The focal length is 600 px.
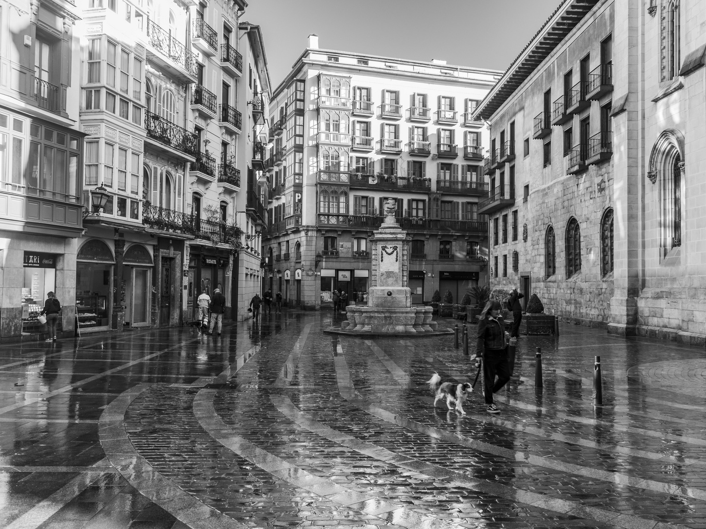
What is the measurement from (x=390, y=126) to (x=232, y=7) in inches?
879

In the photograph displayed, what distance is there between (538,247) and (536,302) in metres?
14.2

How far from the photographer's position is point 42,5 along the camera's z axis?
19876 mm

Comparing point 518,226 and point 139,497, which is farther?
point 518,226

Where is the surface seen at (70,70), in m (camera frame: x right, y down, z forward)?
(-9.79, -6.75, 21.20)

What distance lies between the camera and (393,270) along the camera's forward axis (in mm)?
24203

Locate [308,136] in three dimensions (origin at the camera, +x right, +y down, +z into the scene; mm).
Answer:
(-3937, -11363, 53822)

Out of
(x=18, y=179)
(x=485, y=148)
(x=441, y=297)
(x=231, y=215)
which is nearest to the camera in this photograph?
(x=18, y=179)

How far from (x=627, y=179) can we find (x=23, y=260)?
69.6 ft

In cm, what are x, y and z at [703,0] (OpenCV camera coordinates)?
(1069, -805, 1817)

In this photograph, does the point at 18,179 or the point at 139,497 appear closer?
the point at 139,497

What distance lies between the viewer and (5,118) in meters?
18.3

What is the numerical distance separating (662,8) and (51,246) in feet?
74.9

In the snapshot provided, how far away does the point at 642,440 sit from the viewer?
718cm

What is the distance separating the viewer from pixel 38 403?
30.5ft

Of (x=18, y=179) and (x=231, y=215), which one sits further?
(x=231, y=215)

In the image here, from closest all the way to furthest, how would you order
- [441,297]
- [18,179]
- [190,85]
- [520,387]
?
[520,387] < [18,179] < [190,85] < [441,297]

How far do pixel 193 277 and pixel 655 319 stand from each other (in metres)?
21.5

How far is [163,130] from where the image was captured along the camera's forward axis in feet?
87.2

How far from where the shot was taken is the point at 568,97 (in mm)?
31575

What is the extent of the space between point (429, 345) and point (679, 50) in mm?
13207

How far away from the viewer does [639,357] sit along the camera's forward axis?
15.3m

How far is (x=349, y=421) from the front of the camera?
8.17 meters
